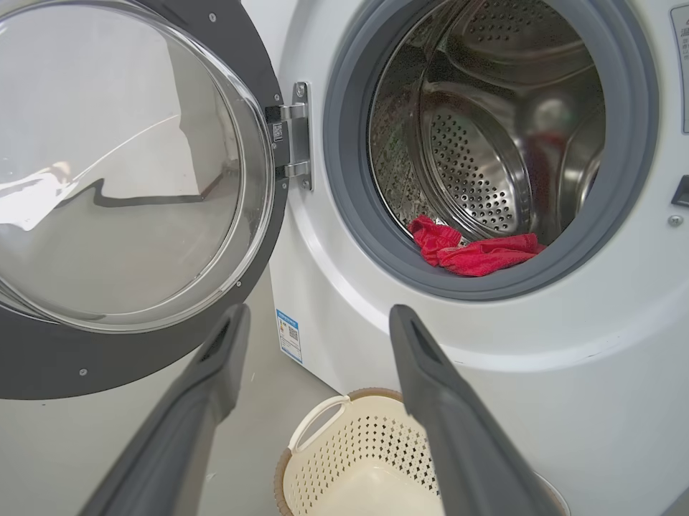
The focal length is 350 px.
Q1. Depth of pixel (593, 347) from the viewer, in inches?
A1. Approx. 13.1 inches

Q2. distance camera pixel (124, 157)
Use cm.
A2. Approx. 34.5 centimeters

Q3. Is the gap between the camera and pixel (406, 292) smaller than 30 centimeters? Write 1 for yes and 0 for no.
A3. 0

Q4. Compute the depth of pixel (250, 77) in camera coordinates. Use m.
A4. Approx. 0.418 meters

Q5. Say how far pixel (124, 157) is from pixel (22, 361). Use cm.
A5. Approx. 21.8 centimeters

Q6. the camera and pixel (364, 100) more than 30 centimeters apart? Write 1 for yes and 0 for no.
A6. 1

